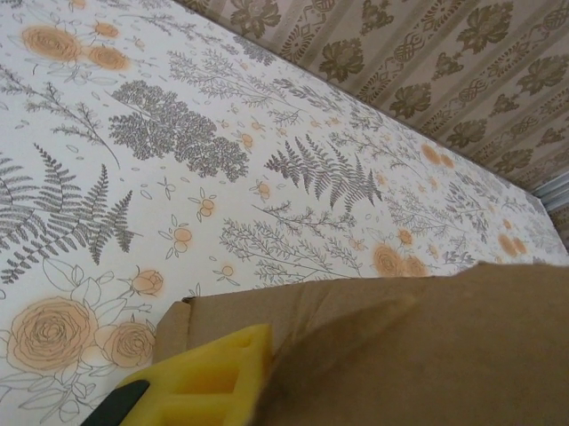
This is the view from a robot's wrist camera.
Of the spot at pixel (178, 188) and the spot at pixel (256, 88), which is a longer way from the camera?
The spot at pixel (256, 88).
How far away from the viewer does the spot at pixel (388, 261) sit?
36.3 cm.
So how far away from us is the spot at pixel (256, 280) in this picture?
27.1 cm.
